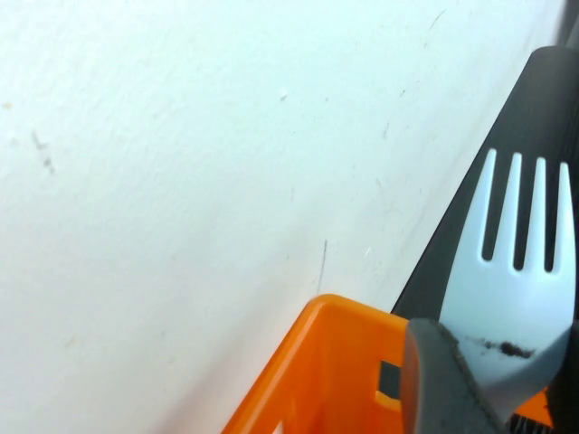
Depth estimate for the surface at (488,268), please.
Roughly 4.4 in.

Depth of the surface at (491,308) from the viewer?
That's 4.3 in.

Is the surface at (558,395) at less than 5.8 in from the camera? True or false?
True

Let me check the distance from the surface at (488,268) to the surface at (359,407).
My estimate is 7.3 in.

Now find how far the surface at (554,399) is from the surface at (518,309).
Somewhere around 0.8 in.

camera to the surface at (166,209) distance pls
5.5 in.

